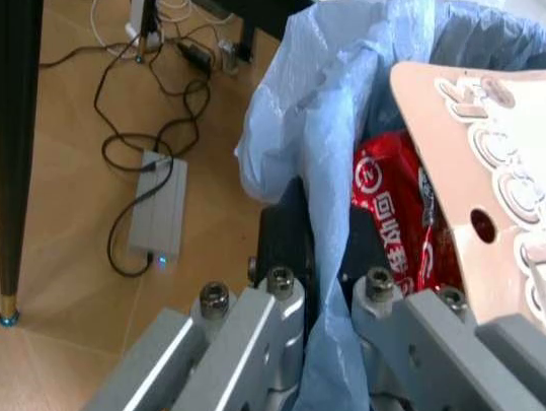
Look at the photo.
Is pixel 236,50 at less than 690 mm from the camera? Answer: no
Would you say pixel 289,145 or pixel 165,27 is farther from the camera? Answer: I think pixel 165,27.
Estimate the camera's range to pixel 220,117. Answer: It's 1208 mm away.
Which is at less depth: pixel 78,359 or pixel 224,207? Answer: Pixel 78,359 sits closer.
